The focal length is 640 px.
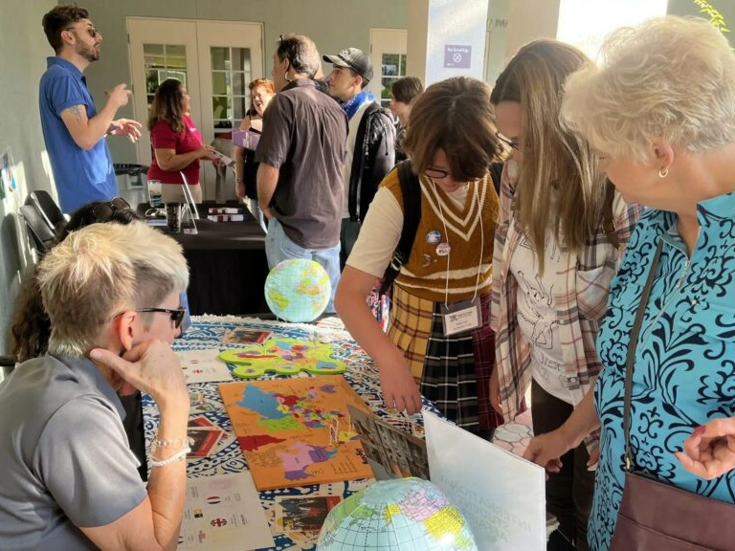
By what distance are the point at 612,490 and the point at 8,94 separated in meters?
4.12

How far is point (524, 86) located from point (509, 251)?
0.37 metres

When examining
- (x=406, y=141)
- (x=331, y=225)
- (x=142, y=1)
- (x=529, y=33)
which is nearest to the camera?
(x=406, y=141)

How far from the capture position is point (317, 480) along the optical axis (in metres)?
1.26

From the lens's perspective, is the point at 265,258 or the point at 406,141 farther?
the point at 265,258

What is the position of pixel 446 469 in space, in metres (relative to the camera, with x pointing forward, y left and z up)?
(0.90, -0.11, -0.27)

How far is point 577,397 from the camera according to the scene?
54.6 inches

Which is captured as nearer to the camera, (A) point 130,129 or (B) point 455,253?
(B) point 455,253

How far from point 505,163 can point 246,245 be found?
220 centimetres

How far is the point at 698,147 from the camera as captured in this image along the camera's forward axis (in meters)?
0.89

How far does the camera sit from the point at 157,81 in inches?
297

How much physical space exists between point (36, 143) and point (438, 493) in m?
4.94

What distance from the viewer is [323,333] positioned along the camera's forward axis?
7.00 feet

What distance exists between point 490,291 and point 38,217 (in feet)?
9.77

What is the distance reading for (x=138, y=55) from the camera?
24.3 feet

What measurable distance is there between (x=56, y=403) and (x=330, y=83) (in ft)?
10.6

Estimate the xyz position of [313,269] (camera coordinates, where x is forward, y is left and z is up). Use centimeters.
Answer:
(220, 19, 2)

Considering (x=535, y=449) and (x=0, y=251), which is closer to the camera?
(x=535, y=449)

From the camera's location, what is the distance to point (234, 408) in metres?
1.55

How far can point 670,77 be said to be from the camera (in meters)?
0.87

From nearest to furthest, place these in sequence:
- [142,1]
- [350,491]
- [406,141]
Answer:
1. [350,491]
2. [406,141]
3. [142,1]

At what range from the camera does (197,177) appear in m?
4.83

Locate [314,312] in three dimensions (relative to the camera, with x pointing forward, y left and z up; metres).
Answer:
(2.20, 0.18, -0.13)
